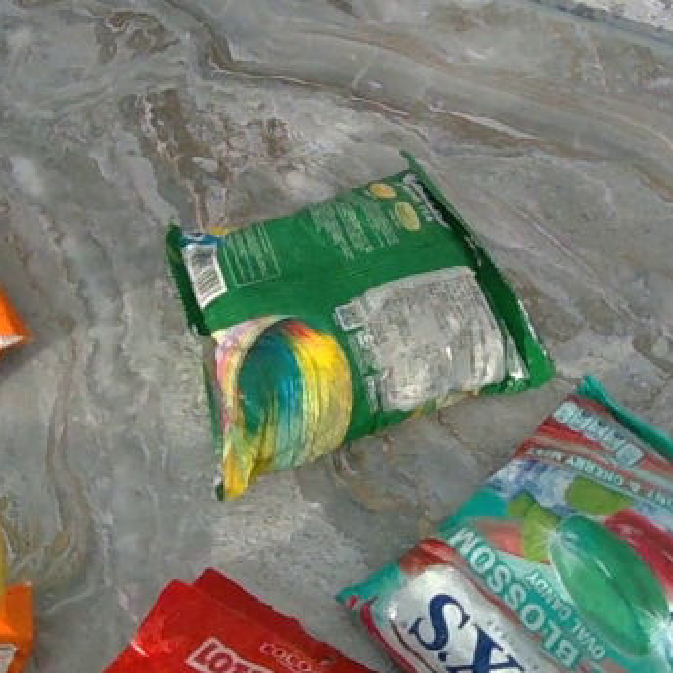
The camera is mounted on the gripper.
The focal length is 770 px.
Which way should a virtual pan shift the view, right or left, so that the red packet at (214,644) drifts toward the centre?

Left.

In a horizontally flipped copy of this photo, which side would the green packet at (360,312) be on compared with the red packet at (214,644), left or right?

Left.

